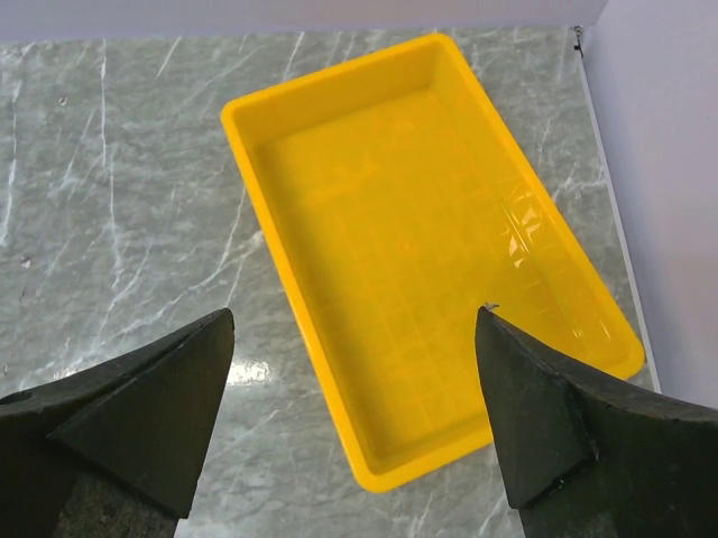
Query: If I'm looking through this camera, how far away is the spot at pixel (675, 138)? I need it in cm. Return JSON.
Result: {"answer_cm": 39.6}
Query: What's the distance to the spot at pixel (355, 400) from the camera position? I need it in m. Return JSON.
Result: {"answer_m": 0.392}
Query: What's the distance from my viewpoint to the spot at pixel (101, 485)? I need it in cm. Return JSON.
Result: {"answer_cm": 7.8}
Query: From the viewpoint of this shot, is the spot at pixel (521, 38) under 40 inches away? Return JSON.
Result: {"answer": true}
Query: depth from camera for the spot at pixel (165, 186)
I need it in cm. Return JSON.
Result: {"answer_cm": 46.8}
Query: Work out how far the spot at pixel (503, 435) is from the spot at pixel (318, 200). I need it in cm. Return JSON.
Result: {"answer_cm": 37.0}
